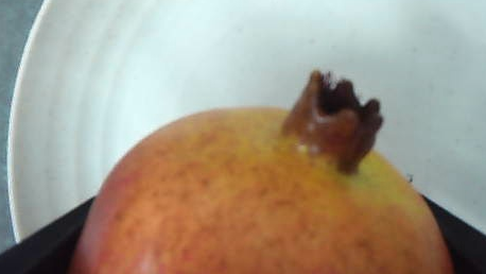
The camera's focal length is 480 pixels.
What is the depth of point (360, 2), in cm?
14.4
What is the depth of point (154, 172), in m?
0.08
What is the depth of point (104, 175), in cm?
16.4
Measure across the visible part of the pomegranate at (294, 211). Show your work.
Actual size ≈ 6.0 cm
Endpoints: (90, 211), (430, 211)
Apparent size = 430 - 90 = 340 px
